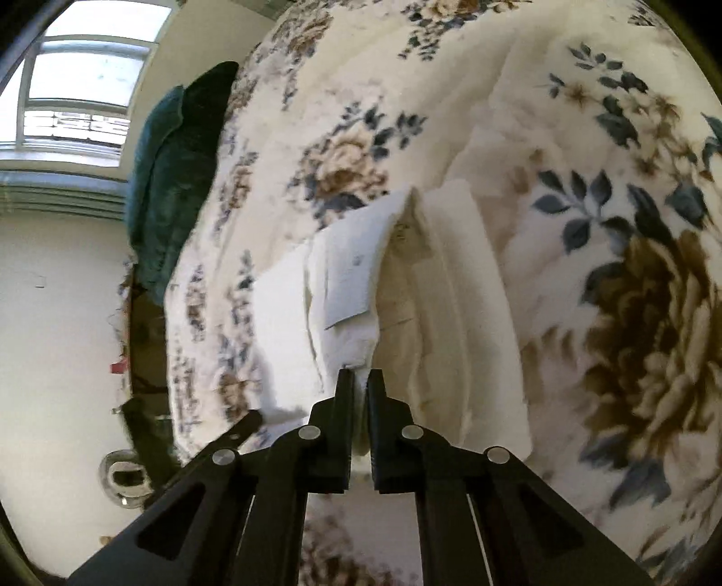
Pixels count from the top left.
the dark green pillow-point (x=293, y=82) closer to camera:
Point (x=293, y=82).
